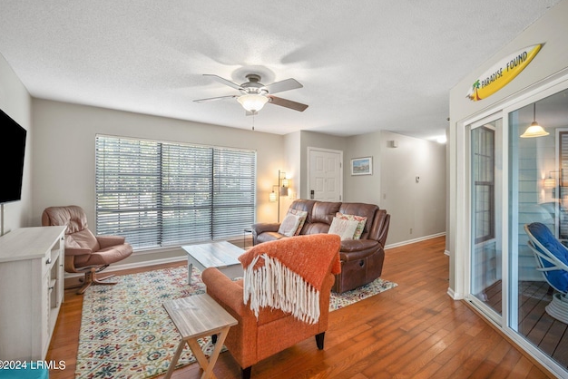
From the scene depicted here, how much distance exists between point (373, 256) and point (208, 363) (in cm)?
243

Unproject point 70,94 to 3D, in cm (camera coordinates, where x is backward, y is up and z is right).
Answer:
(-330, 122, -276)

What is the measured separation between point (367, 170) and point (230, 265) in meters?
3.87

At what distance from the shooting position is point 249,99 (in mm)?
2530

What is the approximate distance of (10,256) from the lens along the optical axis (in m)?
1.65

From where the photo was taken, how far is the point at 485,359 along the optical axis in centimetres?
198

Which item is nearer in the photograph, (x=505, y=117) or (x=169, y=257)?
(x=505, y=117)

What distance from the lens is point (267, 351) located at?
1.75 meters

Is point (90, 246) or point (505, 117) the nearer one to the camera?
point (505, 117)

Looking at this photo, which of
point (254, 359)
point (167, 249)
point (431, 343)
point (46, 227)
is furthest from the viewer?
point (167, 249)

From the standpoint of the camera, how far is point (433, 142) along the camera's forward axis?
6.41 meters

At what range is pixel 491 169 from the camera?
2.61 m

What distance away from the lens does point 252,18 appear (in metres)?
1.80

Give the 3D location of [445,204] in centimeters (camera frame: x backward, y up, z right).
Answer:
(-668, -39, 421)

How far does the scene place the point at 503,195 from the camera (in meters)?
2.31

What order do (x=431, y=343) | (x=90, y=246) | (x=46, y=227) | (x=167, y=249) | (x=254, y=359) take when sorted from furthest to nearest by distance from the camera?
1. (x=167, y=249)
2. (x=90, y=246)
3. (x=46, y=227)
4. (x=431, y=343)
5. (x=254, y=359)

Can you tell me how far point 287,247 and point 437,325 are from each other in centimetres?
196

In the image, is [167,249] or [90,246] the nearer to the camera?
[90,246]

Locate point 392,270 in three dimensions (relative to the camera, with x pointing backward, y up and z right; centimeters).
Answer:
(-406, -129, 172)

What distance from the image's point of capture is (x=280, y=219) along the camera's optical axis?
19.2 ft

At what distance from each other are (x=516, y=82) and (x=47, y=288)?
400 cm

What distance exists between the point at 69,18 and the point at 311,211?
367 cm

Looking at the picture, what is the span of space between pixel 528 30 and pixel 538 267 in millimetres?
1827
